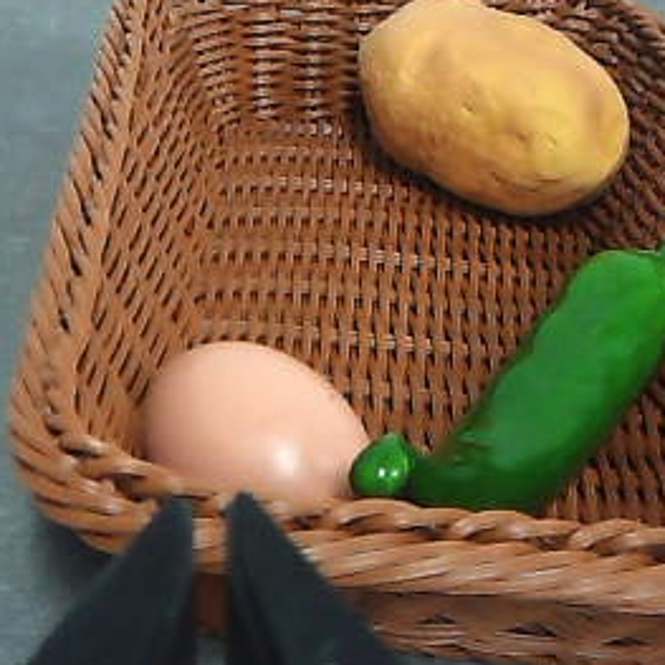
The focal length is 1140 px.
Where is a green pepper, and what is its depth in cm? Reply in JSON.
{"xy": [555, 385], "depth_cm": 27.6}
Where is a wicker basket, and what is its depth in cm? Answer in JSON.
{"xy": [142, 190], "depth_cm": 31.6}
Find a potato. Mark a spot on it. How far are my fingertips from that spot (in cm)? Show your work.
Where the fingertips would meet: pixel (220, 529), depth ≈ 12.3 cm
Potato: pixel (494, 104), depth ≈ 35.9 cm
Forward = object depth - fingertip depth = 35.9 - 12.3 = 23.6 cm
Right of the fingertips ≈ 8.7 cm
Down from the fingertips ≈ -7.6 cm
Distance = √(forward² + right² + down²) = √(23.6² + 8.7² + (-7.6)²) = 26.3 cm
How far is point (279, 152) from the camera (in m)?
0.422
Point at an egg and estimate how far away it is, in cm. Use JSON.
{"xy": [251, 423], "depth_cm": 24.2}
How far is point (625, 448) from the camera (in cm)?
29.9
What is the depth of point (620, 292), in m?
0.302
